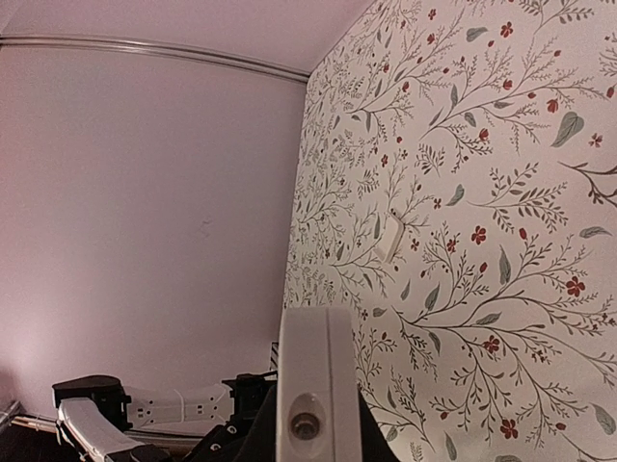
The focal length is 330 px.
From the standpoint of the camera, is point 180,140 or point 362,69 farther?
point 180,140

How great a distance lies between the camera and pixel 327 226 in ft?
1.926

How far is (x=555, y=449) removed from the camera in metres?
0.151

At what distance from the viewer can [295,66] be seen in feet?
2.699

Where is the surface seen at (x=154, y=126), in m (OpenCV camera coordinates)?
(-0.388, -0.258, 0.733)

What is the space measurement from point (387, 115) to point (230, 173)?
0.478m

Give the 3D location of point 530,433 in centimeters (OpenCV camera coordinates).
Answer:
(16.5, 15.3, 17.5)

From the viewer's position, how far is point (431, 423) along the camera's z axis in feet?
0.907

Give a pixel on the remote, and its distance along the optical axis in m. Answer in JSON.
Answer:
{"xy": [313, 371], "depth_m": 0.061}

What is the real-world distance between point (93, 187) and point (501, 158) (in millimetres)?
812

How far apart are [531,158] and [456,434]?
0.251 meters

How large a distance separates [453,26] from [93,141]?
792mm

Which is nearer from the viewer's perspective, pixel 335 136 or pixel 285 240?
pixel 335 136

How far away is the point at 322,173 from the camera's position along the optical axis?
0.644 metres

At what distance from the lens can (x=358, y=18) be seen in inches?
22.50

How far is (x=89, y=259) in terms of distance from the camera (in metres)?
0.668

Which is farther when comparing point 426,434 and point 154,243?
point 154,243

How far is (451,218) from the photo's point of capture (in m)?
0.302
